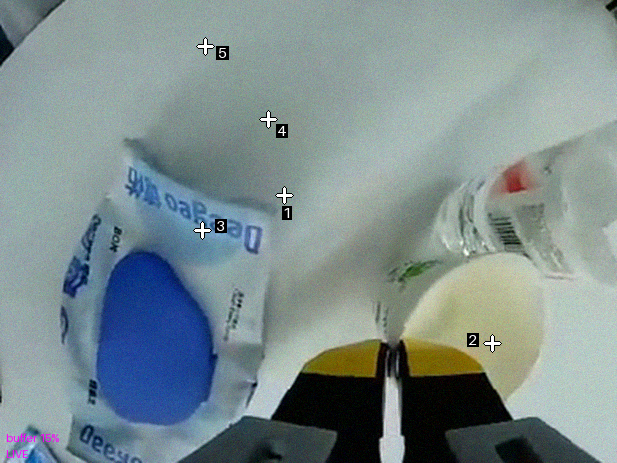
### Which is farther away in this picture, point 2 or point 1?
point 1

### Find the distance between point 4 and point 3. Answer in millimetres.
75 mm

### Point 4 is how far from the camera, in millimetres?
190 mm

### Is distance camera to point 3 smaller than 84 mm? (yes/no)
no

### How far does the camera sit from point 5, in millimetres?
189 mm

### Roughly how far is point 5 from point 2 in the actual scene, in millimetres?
228 mm

